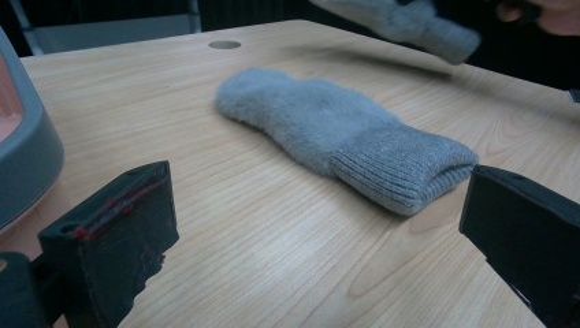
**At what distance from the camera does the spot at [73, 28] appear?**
Roughly 1.33 meters

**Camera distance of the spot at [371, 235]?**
Roughly 0.17 meters

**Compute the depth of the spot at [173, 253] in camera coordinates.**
Roughly 0.15 meters

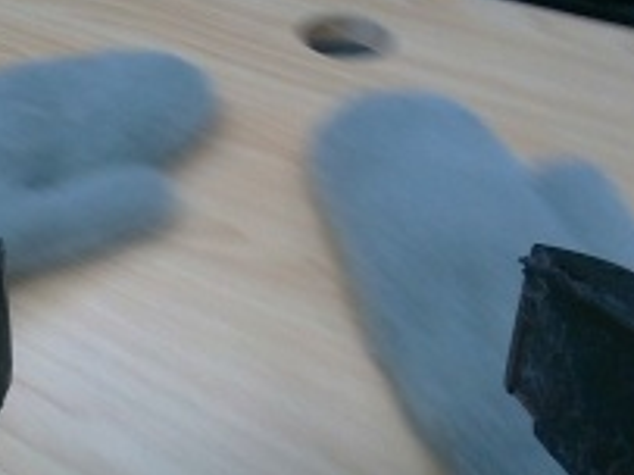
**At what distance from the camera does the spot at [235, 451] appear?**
Roughly 0.20 meters

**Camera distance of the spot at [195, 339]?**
Roughly 0.23 meters

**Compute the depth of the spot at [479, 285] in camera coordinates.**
Roughly 0.22 meters

